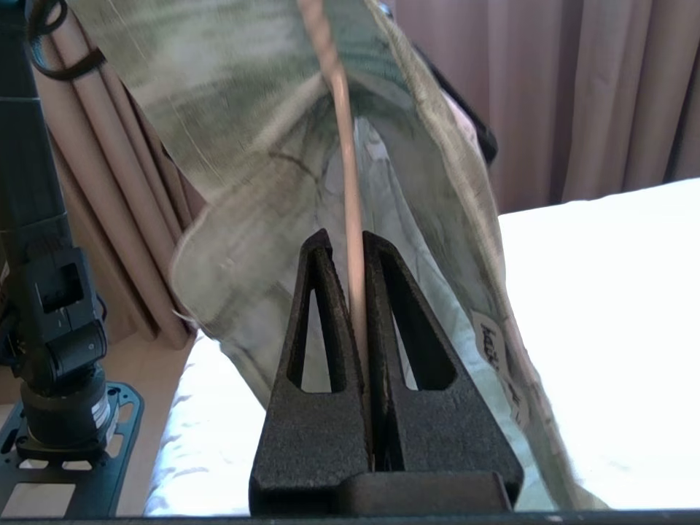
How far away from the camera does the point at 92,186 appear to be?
1312mm

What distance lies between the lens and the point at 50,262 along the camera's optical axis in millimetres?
405

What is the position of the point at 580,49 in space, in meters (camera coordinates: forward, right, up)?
(1.374, 0.650, 0.604)

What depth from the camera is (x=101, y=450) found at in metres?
0.514

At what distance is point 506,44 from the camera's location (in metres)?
1.341

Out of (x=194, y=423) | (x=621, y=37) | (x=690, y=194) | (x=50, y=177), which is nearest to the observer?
(x=50, y=177)

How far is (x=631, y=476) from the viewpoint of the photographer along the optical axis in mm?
450

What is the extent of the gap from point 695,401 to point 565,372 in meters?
0.121

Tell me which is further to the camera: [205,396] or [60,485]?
[205,396]

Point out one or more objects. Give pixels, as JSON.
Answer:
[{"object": "hanger wire", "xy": [343, 146]}]

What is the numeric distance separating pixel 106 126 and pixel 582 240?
1.215 metres

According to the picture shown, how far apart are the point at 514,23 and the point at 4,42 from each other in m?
1.313

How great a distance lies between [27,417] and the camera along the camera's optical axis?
1.581 feet

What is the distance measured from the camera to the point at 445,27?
4.237ft

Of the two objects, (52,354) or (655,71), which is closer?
(52,354)

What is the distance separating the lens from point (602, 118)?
4.525ft

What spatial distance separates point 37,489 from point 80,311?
207 millimetres

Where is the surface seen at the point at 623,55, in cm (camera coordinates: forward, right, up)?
(131.0, 73.2, 55.7)
